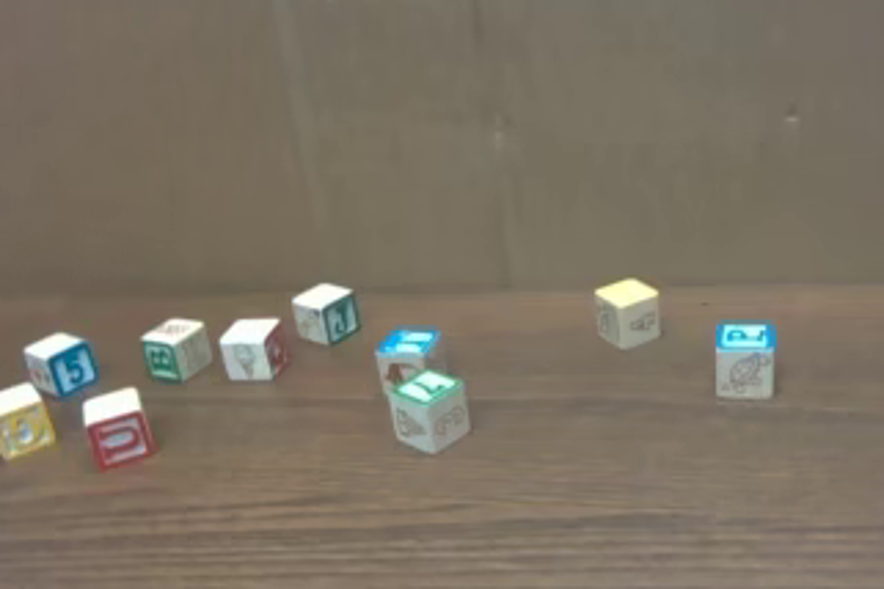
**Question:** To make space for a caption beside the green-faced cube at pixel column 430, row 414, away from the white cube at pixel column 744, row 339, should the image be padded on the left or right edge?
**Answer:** left

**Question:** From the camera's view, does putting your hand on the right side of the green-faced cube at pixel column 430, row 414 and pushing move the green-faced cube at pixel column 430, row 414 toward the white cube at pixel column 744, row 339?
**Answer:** no

